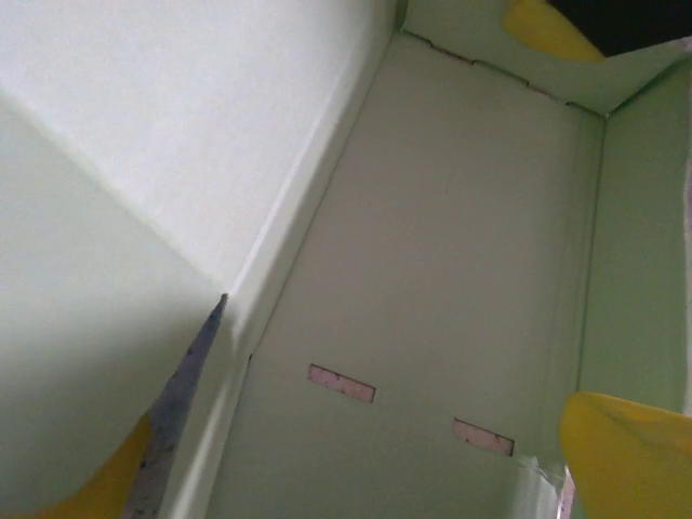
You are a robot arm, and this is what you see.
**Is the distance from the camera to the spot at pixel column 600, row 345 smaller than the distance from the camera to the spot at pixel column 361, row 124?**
Yep.

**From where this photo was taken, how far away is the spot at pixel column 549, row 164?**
Approximately 0.167 metres.

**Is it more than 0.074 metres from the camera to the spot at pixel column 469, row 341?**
Yep.

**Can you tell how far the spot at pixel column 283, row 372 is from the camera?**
About 0.123 metres.

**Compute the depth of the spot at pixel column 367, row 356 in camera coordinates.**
Maybe 0.129 metres.

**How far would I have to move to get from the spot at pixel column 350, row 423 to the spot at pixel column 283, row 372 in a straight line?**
It comes to 0.024 metres.

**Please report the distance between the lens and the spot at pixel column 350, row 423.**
0.122 metres or so.

